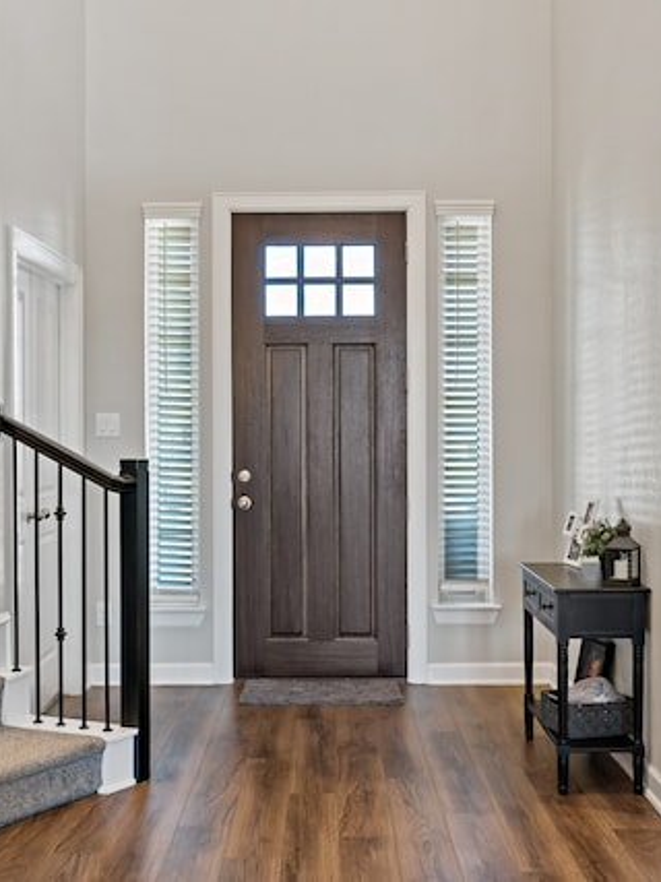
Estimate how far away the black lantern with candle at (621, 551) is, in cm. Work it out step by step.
Edge pixels: (621, 518), (620, 584)
Actual size ≈ 23.1 cm
Size in the image = √((621 − 620)² + (584 − 518)²) = 66 px
Focal length ≈ 1150 px
Depth = focal length × actual size / size in the image = 1150 × 23.1 / 66 = 402.5 cm
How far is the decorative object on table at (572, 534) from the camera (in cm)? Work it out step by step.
Edge pixels: (572, 512), (569, 563)
Actual size ≈ 20.1 cm
Size in the image = √((572 − 569)² + (563 − 512)²) = 51 px
Depth = focal length × actual size / size in the image = 1150 × 20.1 / 51 = 453.2 cm
